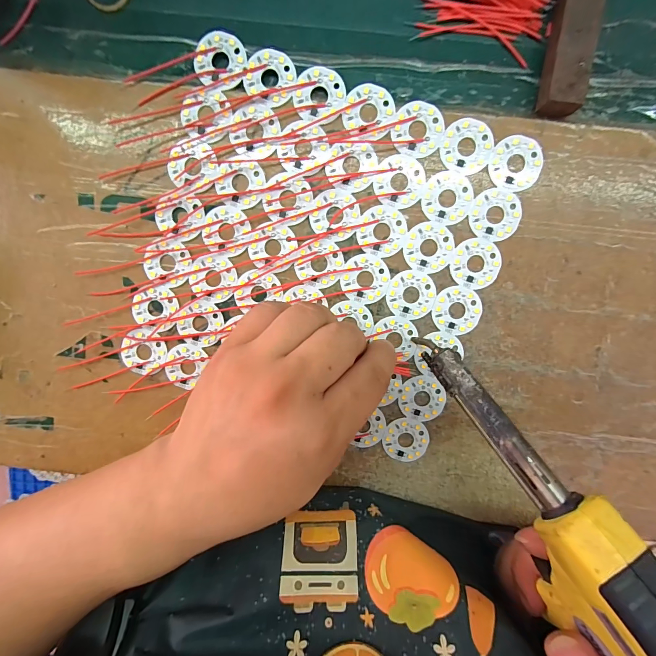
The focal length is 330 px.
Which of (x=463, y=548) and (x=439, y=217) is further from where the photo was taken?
(x=463, y=548)

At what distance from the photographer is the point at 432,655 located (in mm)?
165

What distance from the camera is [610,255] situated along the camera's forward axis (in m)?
0.20

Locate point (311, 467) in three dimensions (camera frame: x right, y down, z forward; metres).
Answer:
(-0.007, 0.057, 0.135)

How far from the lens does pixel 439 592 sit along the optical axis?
178 mm

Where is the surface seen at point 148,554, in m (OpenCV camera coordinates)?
(-0.082, 0.103, 0.152)

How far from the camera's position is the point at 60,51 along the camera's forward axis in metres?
0.20

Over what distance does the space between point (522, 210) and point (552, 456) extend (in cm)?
16.3

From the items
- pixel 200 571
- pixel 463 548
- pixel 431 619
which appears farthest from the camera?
pixel 463 548

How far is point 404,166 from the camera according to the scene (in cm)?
20.0

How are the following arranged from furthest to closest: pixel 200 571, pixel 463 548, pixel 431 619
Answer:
pixel 463 548 → pixel 200 571 → pixel 431 619

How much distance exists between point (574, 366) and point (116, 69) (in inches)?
13.40

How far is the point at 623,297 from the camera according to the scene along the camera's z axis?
0.21 meters

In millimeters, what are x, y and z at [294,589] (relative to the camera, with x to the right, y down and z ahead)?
(-18, 138, 176)

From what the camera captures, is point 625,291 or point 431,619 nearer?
point 431,619

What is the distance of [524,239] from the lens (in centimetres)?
20.4

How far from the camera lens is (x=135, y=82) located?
0.656ft

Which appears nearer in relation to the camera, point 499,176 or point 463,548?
point 499,176

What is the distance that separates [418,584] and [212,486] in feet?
0.42

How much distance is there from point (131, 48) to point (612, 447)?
0.40 m

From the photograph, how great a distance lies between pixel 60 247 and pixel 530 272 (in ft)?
0.98

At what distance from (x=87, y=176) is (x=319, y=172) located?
0.15 m

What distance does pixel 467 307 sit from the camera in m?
0.21
